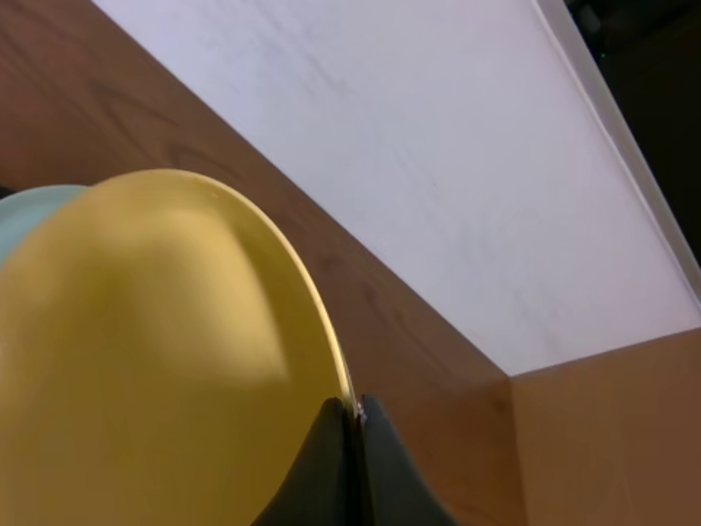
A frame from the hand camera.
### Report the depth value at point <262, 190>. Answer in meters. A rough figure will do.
~0.60 m.

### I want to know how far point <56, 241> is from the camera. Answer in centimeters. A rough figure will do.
~15 cm.

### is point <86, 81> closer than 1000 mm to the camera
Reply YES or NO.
YES.

